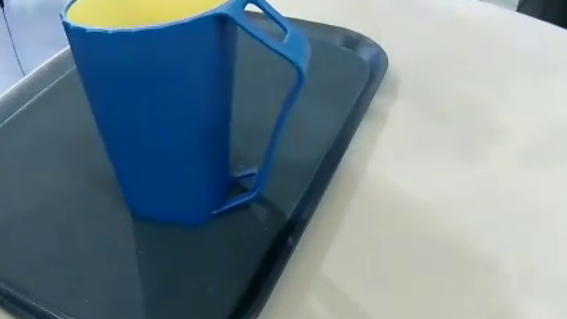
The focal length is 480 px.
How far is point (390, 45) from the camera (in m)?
0.412
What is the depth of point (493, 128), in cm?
32.5
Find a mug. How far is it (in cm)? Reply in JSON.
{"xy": [179, 94], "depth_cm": 18.8}
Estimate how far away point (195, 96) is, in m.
0.193
